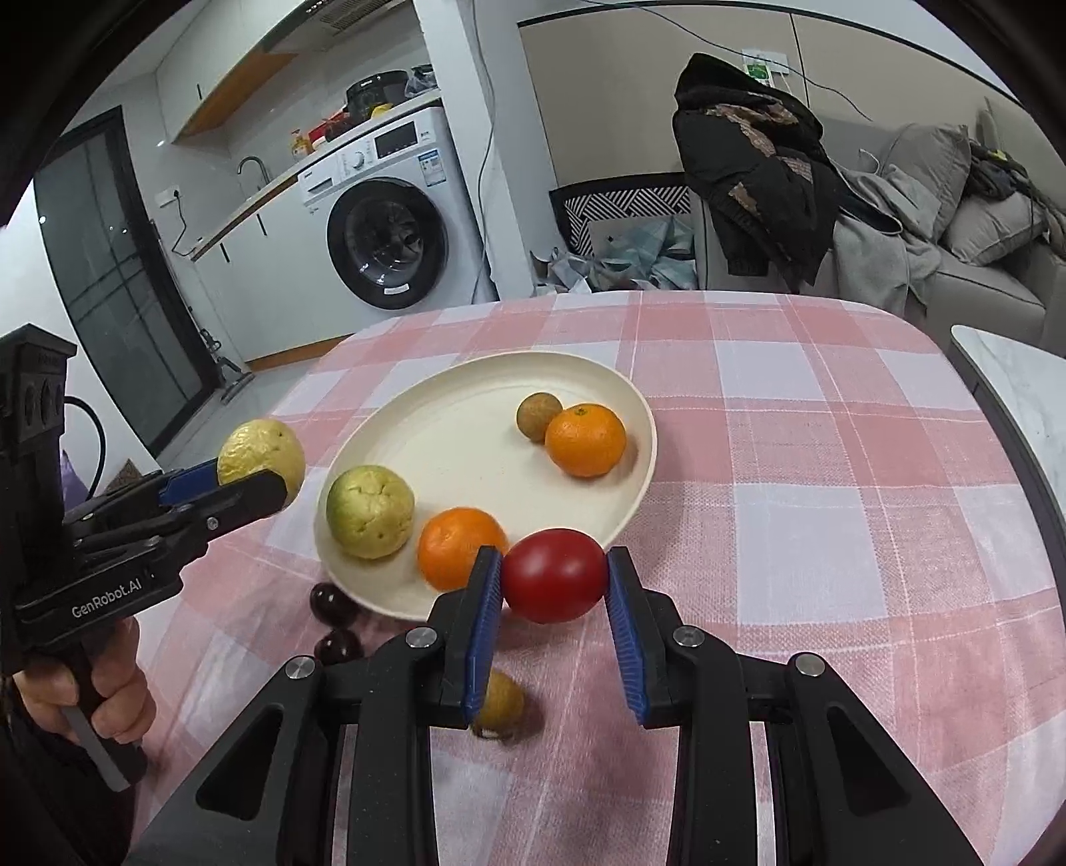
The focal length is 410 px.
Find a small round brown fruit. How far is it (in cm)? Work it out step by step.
Location: (538, 407)
Edges: (524, 435), (550, 393)
Span in the image = √((550 − 524)² + (435 − 393)²) = 49 px
True span ≈ 2.8 cm
Distance from the camera = focal length × true span / span in the image = 410 × 2.8 / 49 = 23.4 cm
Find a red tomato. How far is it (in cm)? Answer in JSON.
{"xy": [553, 575], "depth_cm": 10.6}
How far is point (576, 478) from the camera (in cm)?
21.5
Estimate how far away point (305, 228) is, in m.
1.173
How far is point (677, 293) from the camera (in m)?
0.363
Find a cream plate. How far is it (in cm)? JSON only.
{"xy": [450, 434], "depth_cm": 26.3}
